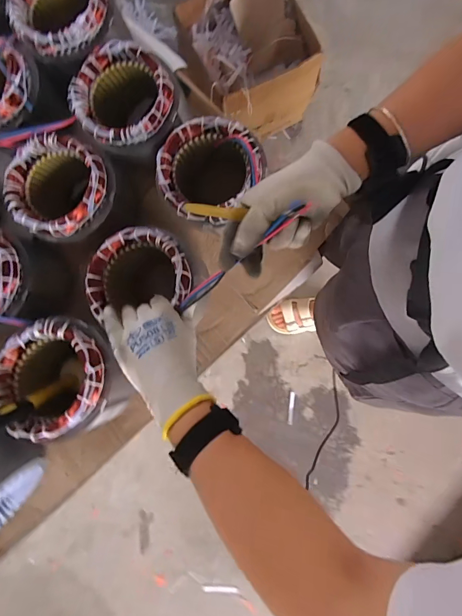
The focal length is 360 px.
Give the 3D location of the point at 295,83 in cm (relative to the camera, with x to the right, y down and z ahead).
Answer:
(21.2, -74.0, 108.1)

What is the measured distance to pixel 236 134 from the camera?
0.444m

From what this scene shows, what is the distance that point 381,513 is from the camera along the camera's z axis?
135.6cm

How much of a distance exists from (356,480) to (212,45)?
160.4 centimetres

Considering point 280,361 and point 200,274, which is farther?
point 280,361

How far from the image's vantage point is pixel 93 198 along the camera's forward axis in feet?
1.569

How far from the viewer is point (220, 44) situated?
1.131 m

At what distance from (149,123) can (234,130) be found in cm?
11.8

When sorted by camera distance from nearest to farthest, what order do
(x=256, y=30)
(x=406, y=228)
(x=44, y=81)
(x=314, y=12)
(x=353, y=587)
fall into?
1. (x=353, y=587)
2. (x=406, y=228)
3. (x=44, y=81)
4. (x=256, y=30)
5. (x=314, y=12)

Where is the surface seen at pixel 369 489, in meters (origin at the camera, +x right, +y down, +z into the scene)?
(0.473, 0.599, 1.369)

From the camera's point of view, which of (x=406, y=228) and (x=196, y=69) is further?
(x=196, y=69)

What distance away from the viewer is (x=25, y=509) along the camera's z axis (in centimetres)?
61.1

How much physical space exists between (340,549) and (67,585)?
4.984 feet

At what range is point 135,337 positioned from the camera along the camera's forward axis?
0.414m

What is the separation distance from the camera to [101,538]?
1441mm

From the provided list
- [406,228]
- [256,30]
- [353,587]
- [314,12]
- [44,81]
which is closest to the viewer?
[353,587]

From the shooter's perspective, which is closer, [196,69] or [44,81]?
[44,81]

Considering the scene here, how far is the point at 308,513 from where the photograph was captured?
0.292 metres

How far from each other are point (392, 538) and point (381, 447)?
27.2cm

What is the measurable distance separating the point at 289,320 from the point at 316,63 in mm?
842

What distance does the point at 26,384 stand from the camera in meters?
0.587

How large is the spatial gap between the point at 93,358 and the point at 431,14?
6.333 ft

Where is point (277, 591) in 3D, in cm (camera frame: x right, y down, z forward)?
(3.0, 18.2, 27.4)
